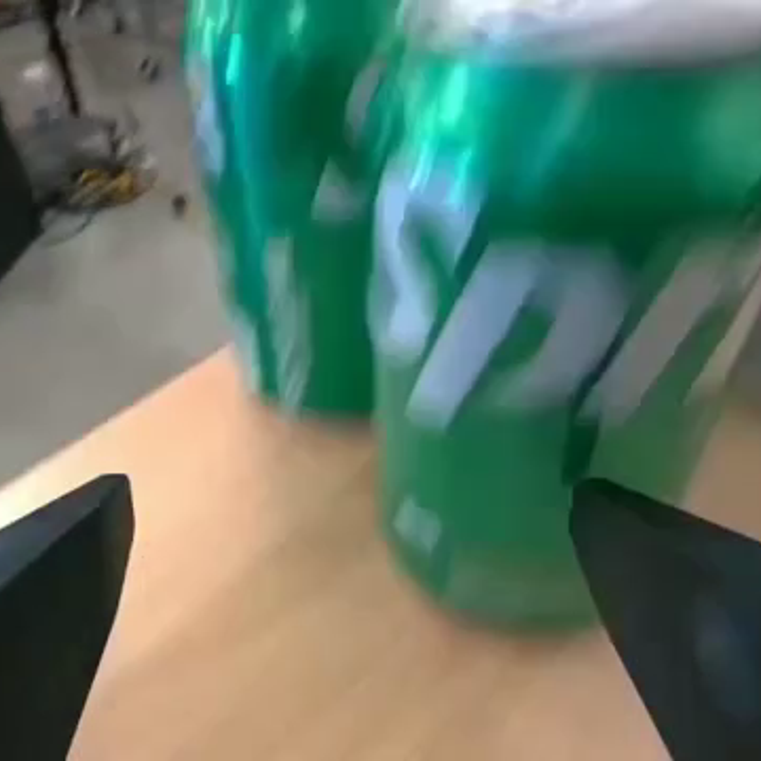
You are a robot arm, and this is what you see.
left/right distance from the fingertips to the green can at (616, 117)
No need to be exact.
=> right: 1 inch
